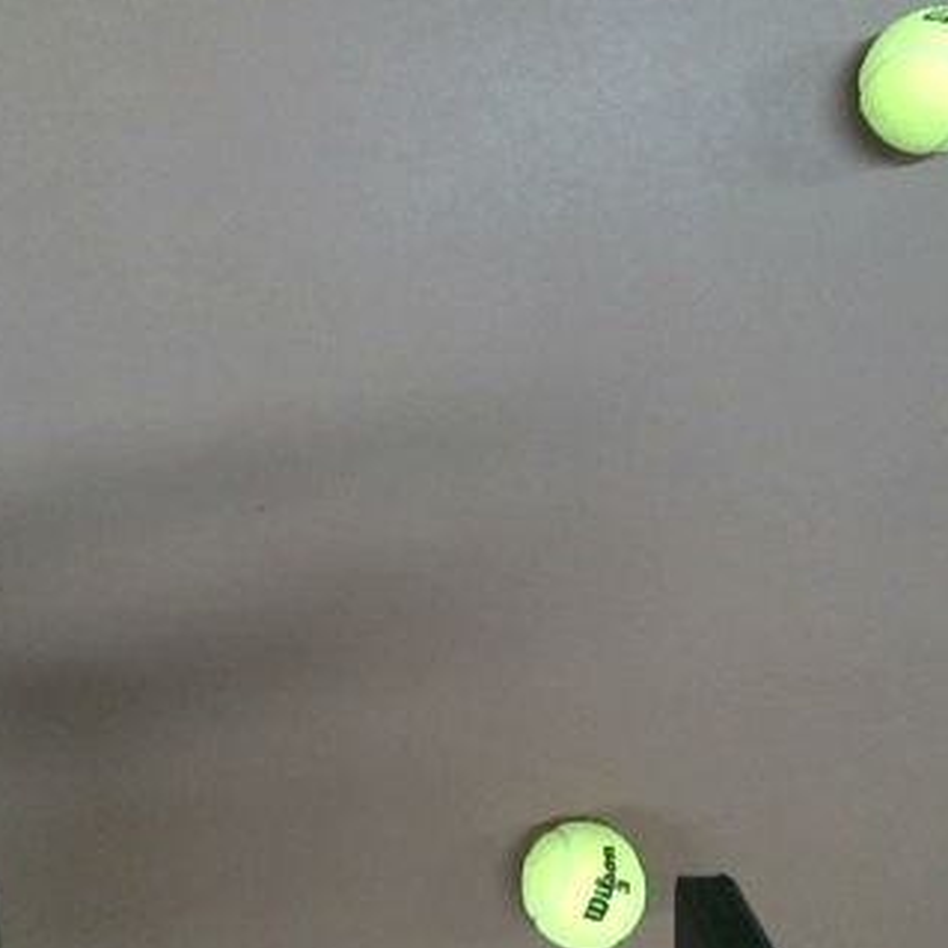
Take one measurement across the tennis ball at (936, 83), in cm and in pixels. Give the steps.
Physical size ≈ 6.5 cm
Edges: (936, 7), (936, 153)
Size in the image = 153 − 7 = 146 px
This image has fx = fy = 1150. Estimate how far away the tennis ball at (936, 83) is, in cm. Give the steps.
Depth = focal length × physical size / size in the image = 1150 × 6.5 / 146 = 51.2 cm
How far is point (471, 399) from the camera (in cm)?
62.0
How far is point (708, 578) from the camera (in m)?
0.63
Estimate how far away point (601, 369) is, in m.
0.61
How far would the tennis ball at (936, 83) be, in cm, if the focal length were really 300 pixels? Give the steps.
Depth = focal length × physical size / size in the image = 300 × 6.5 / 146 = 13.4 cm
